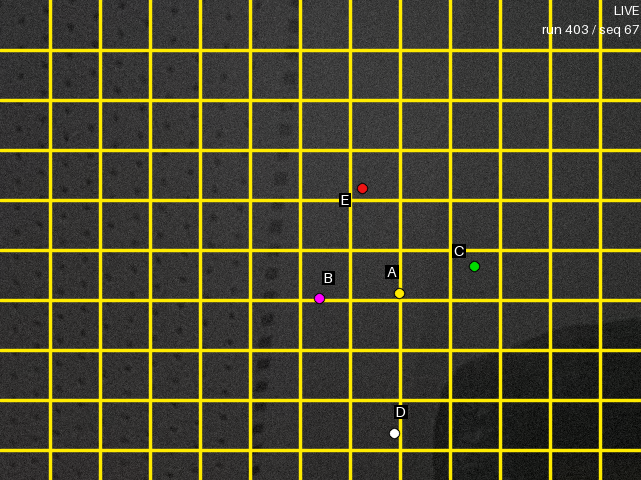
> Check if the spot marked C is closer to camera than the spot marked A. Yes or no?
no
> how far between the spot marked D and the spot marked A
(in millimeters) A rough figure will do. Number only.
139
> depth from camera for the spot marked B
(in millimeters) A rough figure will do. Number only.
538
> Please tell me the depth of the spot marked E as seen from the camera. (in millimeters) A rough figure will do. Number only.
557
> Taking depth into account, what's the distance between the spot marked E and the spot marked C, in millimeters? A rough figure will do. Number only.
432
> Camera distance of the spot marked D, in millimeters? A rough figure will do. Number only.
750
